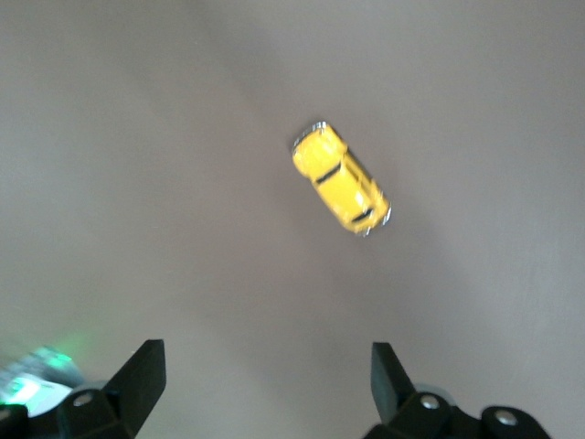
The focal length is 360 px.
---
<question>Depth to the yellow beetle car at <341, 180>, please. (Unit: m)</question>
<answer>0.307 meters.</answer>
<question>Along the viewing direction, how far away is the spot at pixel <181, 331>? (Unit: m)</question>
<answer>0.446 meters.</answer>
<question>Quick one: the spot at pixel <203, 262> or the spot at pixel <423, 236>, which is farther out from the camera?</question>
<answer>The spot at pixel <203, 262>.</answer>
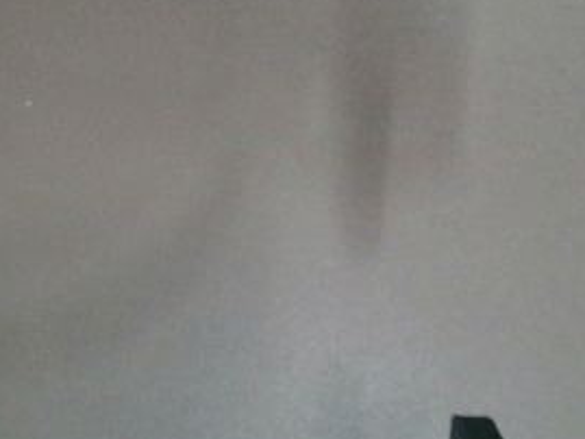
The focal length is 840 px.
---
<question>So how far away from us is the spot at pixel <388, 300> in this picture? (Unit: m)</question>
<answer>0.206 meters.</answer>
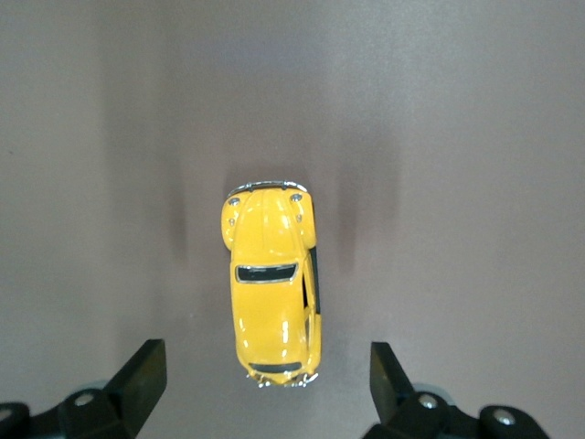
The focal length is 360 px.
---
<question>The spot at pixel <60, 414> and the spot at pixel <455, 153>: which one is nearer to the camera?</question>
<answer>The spot at pixel <60, 414>.</answer>
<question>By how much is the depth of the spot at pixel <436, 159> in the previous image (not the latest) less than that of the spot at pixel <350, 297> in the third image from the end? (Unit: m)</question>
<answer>0.187 meters.</answer>
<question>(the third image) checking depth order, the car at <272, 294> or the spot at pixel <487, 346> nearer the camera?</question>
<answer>The car at <272, 294>.</answer>
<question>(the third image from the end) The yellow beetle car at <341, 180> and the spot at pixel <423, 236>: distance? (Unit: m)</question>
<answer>0.107 meters.</answer>
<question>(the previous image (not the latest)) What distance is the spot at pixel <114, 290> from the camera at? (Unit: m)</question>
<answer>0.200 meters.</answer>
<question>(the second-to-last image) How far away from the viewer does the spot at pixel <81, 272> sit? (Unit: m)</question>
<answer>0.198 meters.</answer>
